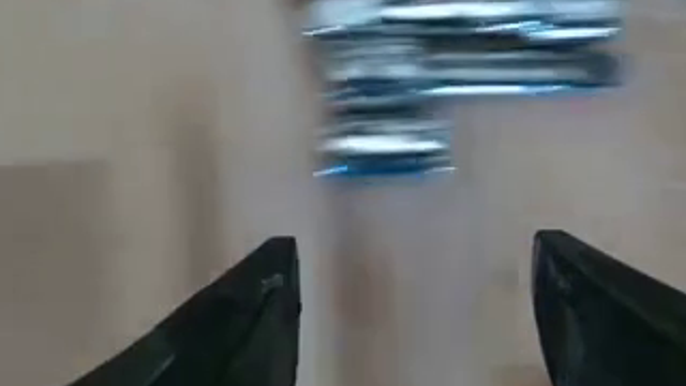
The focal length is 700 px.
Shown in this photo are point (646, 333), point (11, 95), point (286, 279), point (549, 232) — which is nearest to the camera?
point (646, 333)

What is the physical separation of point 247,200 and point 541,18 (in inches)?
3.32

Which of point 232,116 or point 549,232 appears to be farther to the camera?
point 232,116

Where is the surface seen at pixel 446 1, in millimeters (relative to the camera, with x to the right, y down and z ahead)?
(25, -47, 166)

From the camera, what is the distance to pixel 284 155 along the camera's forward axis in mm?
168

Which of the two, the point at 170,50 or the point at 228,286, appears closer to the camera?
the point at 228,286

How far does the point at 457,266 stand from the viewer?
0.566ft

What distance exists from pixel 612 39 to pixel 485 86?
0.124 feet

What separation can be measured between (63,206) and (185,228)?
29 mm

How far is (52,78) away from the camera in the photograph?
16.2 centimetres

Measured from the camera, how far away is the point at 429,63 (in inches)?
6.67

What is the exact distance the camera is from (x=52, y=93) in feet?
0.533

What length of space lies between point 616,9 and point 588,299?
0.116 meters

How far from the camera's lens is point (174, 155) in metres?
0.165

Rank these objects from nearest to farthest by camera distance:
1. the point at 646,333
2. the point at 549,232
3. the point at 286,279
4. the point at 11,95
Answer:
the point at 646,333 < the point at 286,279 < the point at 549,232 < the point at 11,95

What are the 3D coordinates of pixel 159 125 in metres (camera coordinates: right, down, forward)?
(-0.044, -0.016, 0.165)

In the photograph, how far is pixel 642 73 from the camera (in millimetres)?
178

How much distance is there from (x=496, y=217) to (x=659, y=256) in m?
0.044

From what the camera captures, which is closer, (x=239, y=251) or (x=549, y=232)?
(x=549, y=232)

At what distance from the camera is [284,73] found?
168mm

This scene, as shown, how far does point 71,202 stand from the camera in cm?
16.3

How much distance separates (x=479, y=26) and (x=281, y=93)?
0.051m

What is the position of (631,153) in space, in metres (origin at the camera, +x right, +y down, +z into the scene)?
(0.074, -0.010, 0.178)
